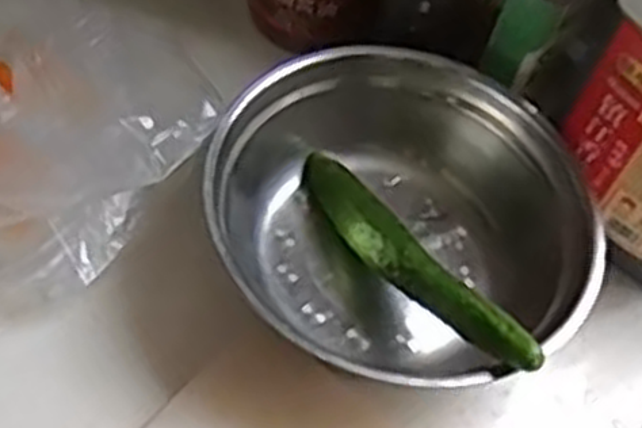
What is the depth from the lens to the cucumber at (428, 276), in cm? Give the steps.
Edges: (304, 161), (537, 370)
Actual size parallel to the image plane ~ 21.2 cm
Apparent size = sqrt((537 - 304)**2 + (370 - 161)**2) = 313 px
Focal length ~ 1000 px
Distance from the camera = focal length * actual size / apparent size = 1000 * 21.2 / 313 = 67.7 cm
